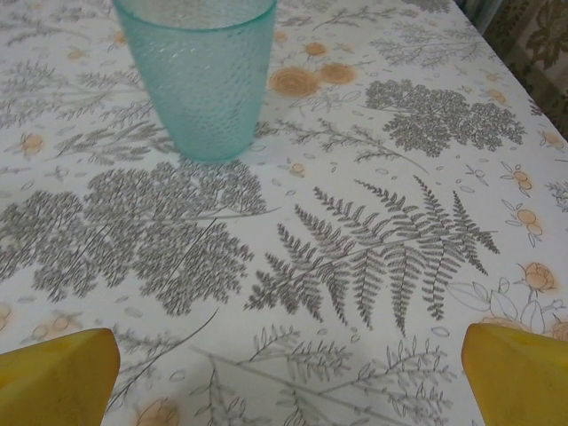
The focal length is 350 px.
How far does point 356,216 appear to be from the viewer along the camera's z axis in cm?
21.8

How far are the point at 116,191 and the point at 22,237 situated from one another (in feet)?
0.177

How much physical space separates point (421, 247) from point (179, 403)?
0.155 meters

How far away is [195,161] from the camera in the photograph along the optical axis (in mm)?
230

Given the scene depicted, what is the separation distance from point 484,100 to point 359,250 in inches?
7.89

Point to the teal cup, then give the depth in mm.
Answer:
[197, 72], 161 mm

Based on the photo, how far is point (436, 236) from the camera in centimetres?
21.5

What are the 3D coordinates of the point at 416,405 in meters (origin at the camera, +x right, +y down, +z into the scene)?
(0.061, 0.090, 0.161)

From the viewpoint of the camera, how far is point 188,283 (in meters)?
0.183

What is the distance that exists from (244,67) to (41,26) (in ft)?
0.825

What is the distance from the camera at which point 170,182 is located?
219mm

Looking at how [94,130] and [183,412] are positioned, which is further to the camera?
[94,130]

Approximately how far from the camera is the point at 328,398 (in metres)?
0.159

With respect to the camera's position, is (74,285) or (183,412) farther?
(74,285)

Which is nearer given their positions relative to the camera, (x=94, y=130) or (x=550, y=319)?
(x=550, y=319)

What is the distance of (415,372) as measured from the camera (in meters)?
0.169

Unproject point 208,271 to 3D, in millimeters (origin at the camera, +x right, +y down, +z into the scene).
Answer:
(-43, 32, 188)

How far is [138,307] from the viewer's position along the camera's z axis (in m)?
0.174
